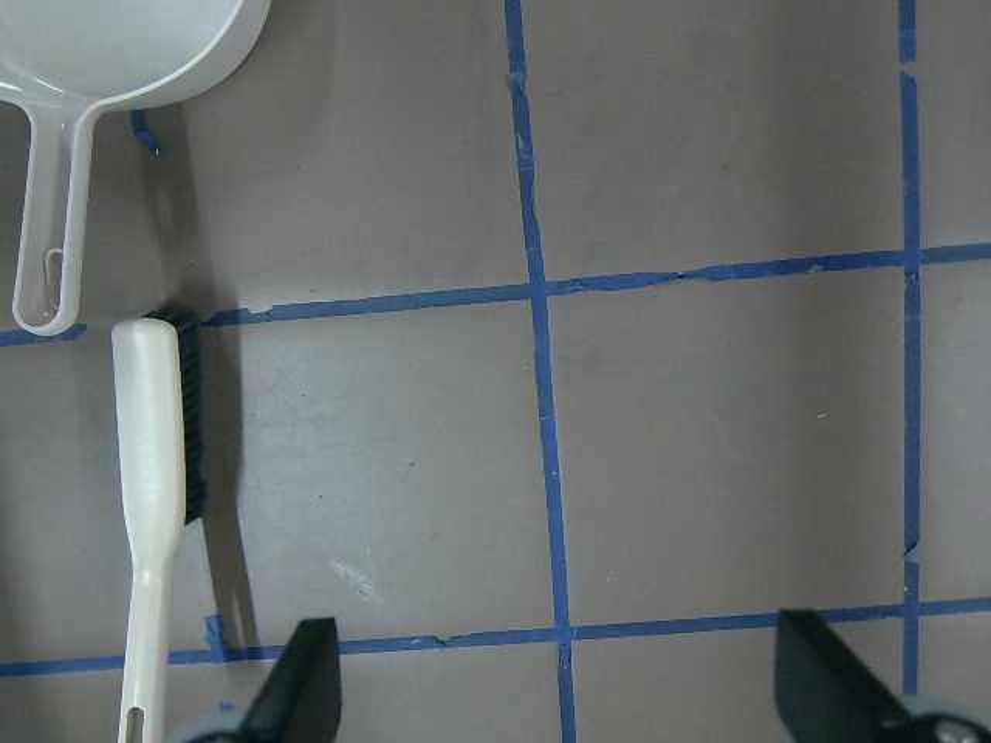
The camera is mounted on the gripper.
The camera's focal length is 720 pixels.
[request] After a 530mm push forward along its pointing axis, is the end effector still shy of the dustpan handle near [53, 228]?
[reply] no
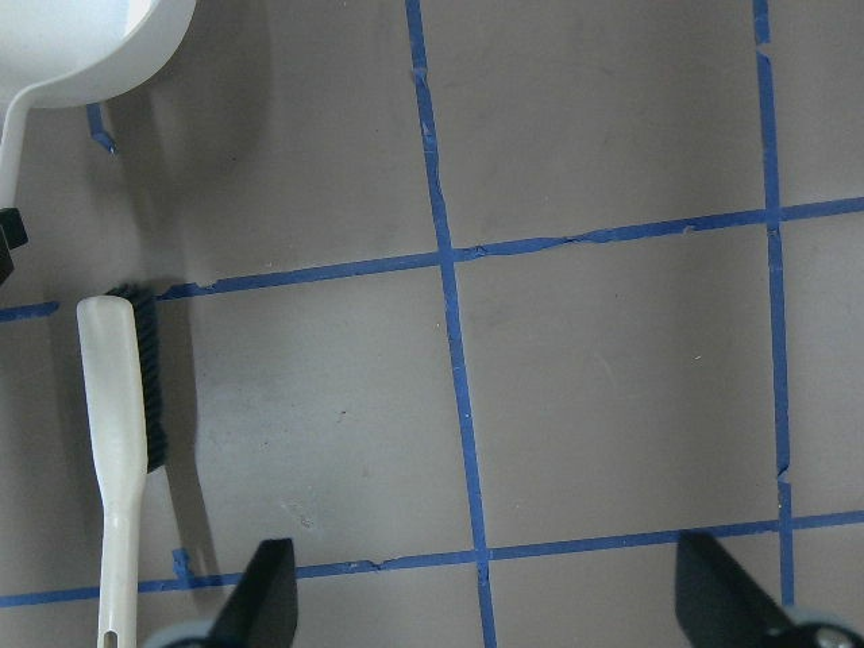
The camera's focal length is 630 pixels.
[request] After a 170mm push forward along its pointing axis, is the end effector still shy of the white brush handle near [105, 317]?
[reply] yes
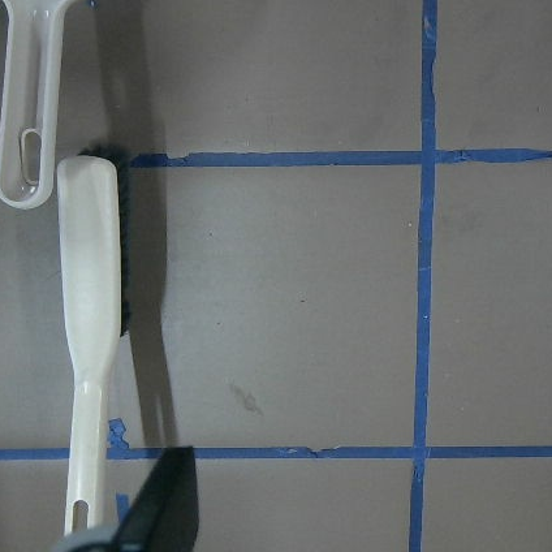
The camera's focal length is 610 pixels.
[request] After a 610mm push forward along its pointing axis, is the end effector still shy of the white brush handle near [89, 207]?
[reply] no
